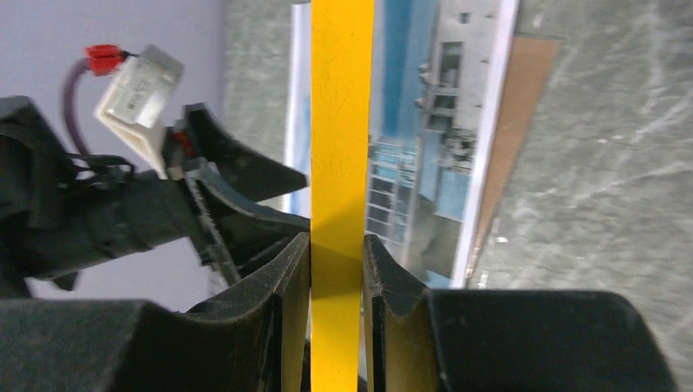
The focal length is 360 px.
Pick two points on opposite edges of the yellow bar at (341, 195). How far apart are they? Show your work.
True span ≈ 1.9 cm
Opposite edges: (311, 195), (364, 196)
Span in the image = sqrt((364 - 311)^2 + (196 - 195)^2) = 53 px
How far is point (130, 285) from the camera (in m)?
0.612
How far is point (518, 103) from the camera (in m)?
0.322
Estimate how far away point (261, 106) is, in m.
0.570
